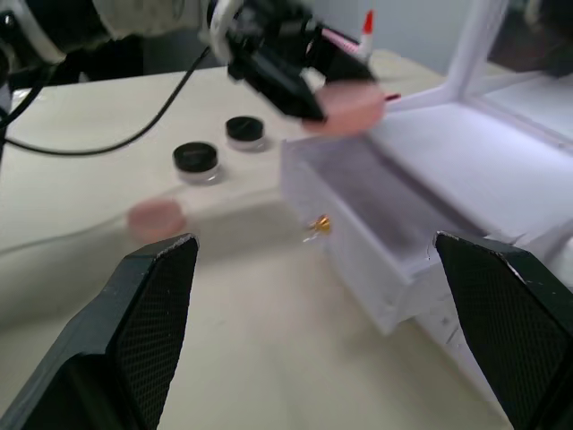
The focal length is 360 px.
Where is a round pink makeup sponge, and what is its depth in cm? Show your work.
Location: (156, 219)
Endpoints: (129, 229), (181, 211)
Apparent size = √((181 − 129)² + (229 − 211)²) = 55 px
Real size ≈ 5.2 cm
Distance from the camera = focal length × real size / apparent size = 360 × 5.2 / 55 = 34.0 cm
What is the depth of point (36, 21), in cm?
24.1
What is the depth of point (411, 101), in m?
0.311
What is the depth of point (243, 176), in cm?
42.9
